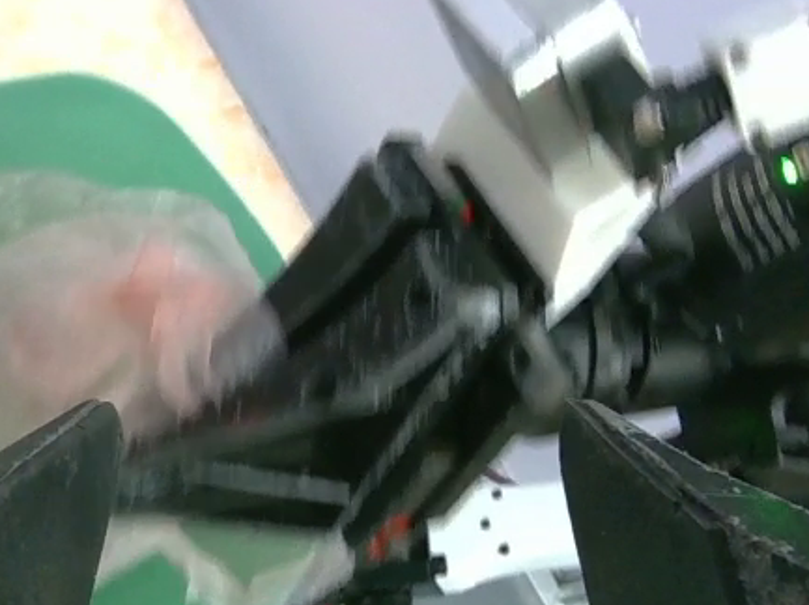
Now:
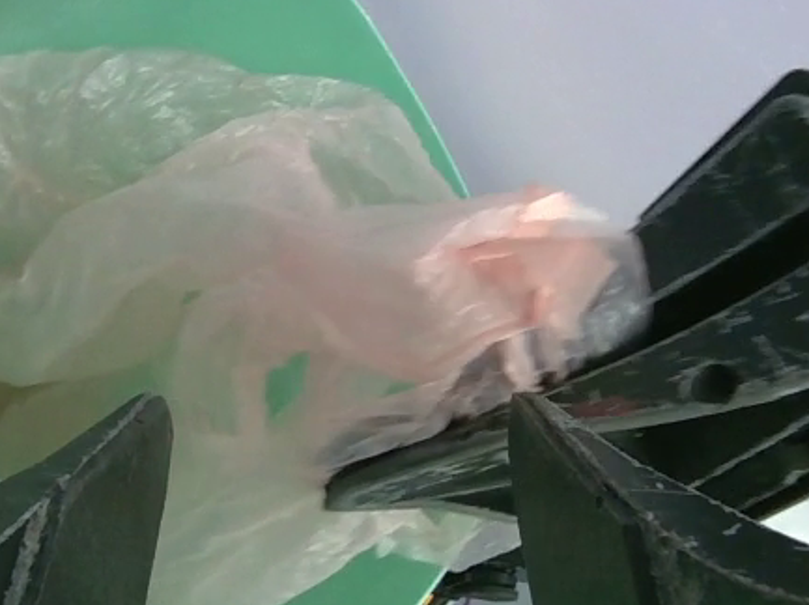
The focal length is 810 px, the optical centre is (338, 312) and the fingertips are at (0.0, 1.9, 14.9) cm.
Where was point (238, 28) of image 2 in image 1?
[83, 148]
